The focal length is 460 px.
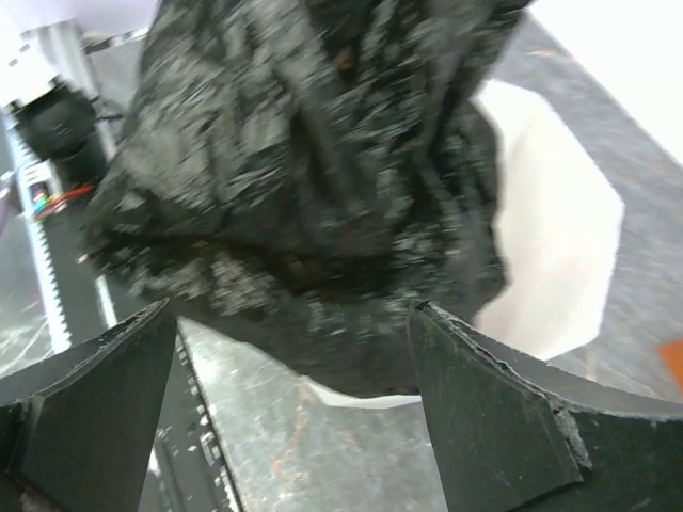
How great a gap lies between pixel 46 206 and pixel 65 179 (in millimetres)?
43

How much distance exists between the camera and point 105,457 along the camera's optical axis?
9.1cm

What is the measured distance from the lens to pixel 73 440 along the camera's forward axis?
7.7 centimetres

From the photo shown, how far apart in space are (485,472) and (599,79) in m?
0.795

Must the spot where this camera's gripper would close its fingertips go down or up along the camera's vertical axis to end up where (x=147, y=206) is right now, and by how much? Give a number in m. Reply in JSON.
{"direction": "up", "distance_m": 0.033}

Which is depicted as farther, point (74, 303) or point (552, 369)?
point (74, 303)

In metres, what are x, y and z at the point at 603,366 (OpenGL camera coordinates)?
(0.285, -0.121, -0.533)

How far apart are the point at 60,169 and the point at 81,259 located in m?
0.117

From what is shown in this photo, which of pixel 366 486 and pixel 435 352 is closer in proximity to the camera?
pixel 435 352

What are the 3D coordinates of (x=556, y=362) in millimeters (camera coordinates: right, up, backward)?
(234, -117, -530)

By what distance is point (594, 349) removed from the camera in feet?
1.775

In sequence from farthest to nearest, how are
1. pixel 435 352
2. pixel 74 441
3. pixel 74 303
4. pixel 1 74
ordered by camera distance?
pixel 74 303, pixel 1 74, pixel 435 352, pixel 74 441

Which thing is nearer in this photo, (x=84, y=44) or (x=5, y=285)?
(x=5, y=285)

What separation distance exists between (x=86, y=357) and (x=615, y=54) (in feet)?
2.766

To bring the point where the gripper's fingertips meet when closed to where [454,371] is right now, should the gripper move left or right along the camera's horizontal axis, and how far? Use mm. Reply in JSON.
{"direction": "right", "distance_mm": 43}

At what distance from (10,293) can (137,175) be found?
48.6 cm

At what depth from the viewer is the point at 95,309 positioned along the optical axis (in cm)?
49.7

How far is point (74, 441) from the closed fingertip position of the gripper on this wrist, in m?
0.079

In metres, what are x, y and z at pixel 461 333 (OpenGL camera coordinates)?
(0.028, -0.019, -0.114)

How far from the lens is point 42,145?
1.500 ft

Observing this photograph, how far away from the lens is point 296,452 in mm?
460

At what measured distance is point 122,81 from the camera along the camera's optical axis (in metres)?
0.653

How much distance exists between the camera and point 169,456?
0.443 meters

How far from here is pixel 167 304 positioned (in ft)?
0.450

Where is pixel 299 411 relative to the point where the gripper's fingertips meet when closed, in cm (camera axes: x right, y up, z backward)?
(-2.8, -14.5, -32.9)

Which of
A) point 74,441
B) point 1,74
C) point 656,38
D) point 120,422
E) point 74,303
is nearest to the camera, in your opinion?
point 74,441

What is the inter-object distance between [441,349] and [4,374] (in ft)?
1.710
